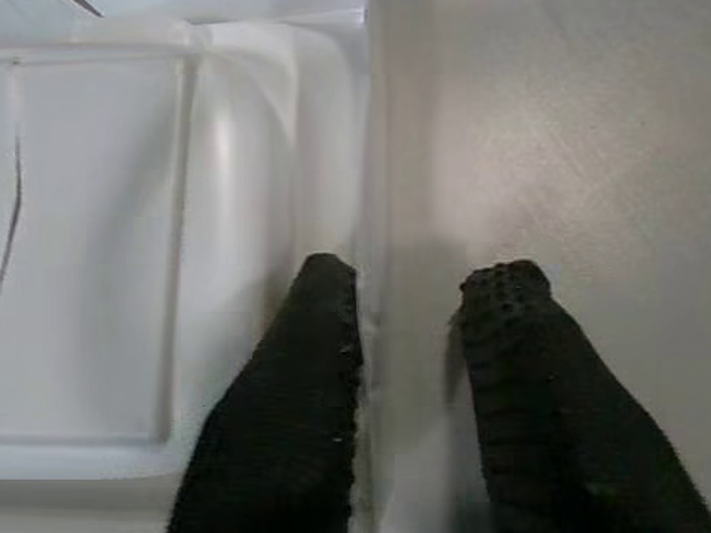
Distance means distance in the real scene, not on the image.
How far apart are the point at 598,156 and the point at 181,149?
71mm

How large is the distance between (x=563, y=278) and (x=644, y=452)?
0.044 metres

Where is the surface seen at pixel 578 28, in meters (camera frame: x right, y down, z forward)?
(0.042, -0.045, 0.111)

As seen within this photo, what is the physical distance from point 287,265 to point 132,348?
2.7 cm

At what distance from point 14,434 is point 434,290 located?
66 mm

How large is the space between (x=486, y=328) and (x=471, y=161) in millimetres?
37

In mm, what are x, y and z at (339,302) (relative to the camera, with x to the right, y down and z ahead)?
(-2, 5, 81)

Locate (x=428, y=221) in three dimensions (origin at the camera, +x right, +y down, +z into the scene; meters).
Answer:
(0.013, -0.008, 0.107)

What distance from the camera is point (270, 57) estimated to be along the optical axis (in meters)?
0.112

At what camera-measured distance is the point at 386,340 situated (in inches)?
4.06

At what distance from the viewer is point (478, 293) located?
0.089 metres

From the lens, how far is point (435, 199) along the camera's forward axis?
4.24 inches

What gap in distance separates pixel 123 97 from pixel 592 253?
0.082 metres

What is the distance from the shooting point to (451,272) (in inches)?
4.09

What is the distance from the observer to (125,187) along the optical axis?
0.093 metres

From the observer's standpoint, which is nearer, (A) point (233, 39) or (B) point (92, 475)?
(B) point (92, 475)

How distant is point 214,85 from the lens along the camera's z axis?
0.099 meters

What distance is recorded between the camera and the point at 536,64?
111 millimetres

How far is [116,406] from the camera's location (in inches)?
3.38
